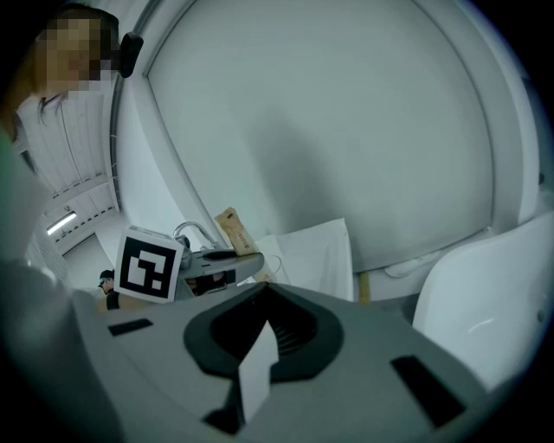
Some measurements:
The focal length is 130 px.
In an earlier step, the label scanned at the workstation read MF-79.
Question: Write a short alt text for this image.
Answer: Wide-angle gripper view of a white workspace

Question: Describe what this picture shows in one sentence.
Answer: A fisheye view over a grey gripper shows a pale surface, white containers, a black-and-white square marker, and a person with a pixelated face at the upper left.

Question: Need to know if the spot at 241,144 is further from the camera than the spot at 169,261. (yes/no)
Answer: Yes

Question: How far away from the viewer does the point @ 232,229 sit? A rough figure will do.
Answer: Roughly 0.20 m

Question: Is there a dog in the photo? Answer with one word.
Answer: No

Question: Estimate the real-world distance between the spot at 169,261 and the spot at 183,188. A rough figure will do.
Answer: Roughly 0.82 m

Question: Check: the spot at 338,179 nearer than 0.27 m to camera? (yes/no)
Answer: No

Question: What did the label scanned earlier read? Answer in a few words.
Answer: MF-79

